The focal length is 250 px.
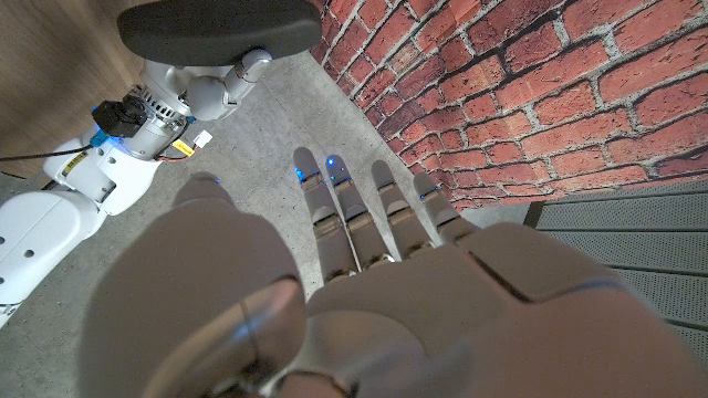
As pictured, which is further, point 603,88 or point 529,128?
point 529,128

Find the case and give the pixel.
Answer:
(216, 30)

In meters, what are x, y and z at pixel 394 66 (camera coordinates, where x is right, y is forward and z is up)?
(0.135, 0.732, 0.379)

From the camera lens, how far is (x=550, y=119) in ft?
1.78

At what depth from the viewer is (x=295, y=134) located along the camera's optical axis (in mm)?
868

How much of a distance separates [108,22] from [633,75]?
832 millimetres

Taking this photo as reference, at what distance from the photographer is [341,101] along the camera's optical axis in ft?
3.11

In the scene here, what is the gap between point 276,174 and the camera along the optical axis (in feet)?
2.71

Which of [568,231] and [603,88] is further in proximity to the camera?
[568,231]

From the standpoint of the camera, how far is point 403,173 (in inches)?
41.06

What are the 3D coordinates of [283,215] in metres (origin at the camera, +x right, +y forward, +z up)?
(-0.218, 0.824, -0.030)

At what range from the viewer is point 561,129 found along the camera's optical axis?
0.54 m

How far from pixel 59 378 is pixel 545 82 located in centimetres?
125.2

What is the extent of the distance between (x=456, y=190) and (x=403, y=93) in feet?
1.25

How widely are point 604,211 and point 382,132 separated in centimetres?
126.2

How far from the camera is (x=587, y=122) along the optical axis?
507 mm

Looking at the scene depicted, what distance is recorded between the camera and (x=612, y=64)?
43.8 centimetres

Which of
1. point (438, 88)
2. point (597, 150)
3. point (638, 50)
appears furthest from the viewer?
point (438, 88)
